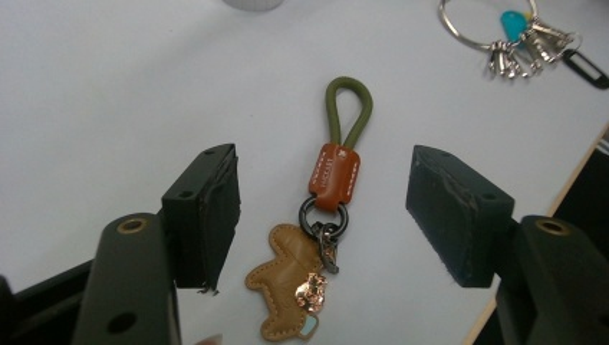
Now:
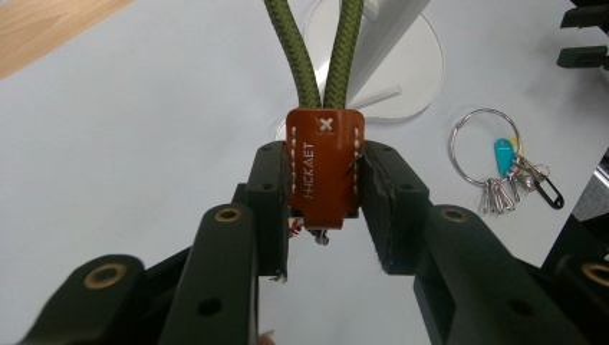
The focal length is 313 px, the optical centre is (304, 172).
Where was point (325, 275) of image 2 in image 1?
[255, 101]
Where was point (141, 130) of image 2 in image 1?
out of view
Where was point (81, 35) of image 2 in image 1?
out of view
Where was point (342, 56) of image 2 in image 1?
moved
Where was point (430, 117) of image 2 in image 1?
out of view
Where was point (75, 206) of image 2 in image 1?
out of view
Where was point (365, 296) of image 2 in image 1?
[311, 135]
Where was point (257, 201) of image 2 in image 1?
on the gripper
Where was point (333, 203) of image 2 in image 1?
moved
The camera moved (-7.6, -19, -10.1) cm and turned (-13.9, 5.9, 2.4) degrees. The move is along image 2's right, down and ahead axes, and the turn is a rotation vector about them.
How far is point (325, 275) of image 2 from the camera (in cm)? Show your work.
Match in image 1: (255, 101)
Lens distortion: small
Without the rotation = (255, 101) rotated by (13.9, -5.9, -2.4) degrees = (210, 15)
Shift in y = 15 - 275 = -260 px
Pixels from centre = 15 - 172 = -157 px
Depth = (focal length × move down - pixels from centre × move ahead) / shift = (313 × (-19) - (-157) × (-10.1)) / (-260) = (-5947 - 1585.7) / (-260) = -7532.7 / (-260) = 29.0 cm
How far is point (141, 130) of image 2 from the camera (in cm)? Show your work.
Match in image 1: out of view, so can't triangulate
Estimated depth ≈ 28.1 cm
